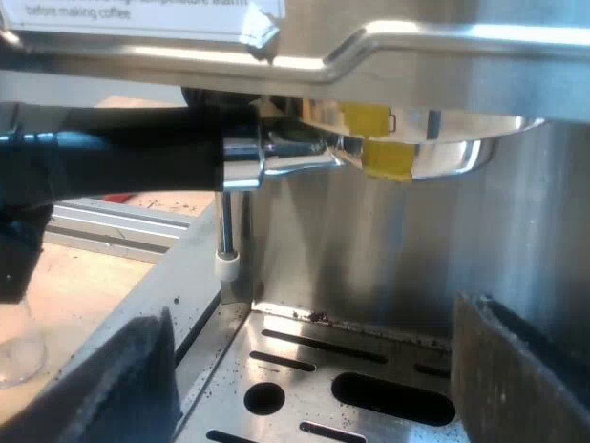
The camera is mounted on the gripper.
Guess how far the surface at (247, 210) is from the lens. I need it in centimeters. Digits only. 29.1
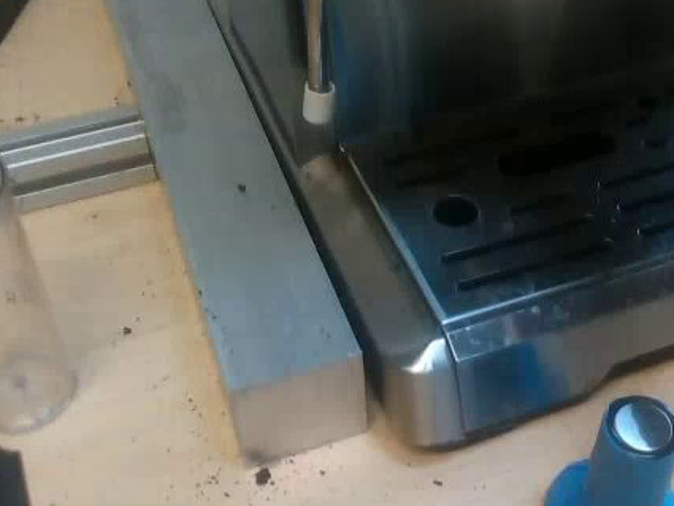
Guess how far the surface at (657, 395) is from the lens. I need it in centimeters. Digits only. 38.7
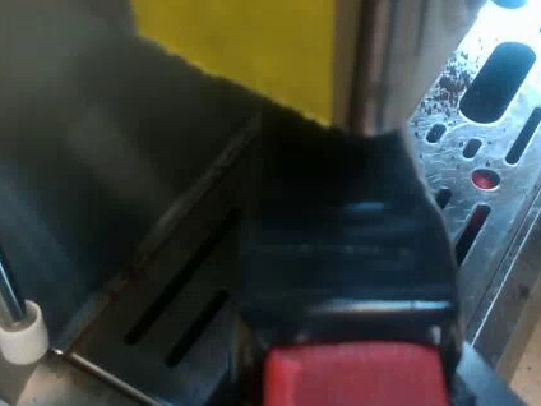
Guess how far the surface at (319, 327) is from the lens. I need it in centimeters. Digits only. 9.0
